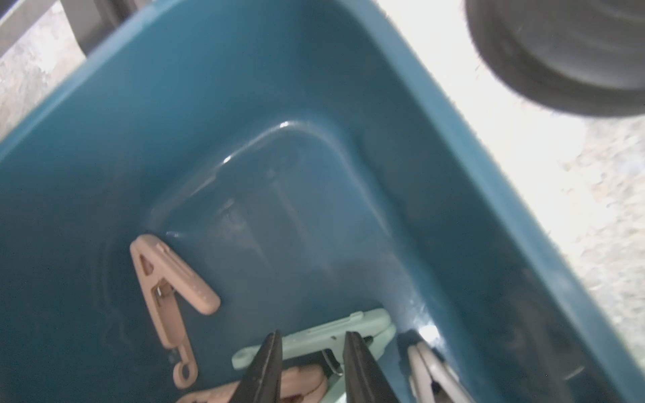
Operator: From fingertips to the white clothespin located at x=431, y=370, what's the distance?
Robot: 4.9 centimetres
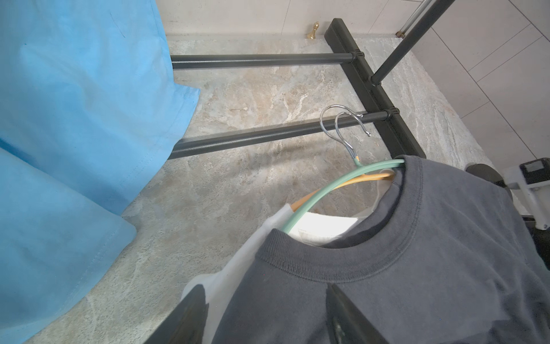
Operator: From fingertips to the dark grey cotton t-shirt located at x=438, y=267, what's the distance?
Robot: 18.2 centimetres
